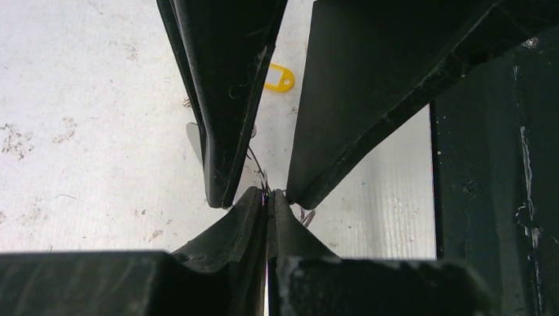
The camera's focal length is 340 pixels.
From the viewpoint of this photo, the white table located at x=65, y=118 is 29.2 cm away.
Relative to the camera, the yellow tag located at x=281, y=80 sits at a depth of 28.2 cm.
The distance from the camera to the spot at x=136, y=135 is 28.3 cm.
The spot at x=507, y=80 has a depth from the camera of 26.6 cm.
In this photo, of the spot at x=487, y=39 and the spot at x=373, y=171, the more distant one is the spot at x=373, y=171.
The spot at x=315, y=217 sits 25.7 cm from the camera.
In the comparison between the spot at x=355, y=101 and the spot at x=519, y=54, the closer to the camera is the spot at x=355, y=101.
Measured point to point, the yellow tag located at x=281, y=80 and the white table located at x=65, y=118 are 18.9 cm apart.
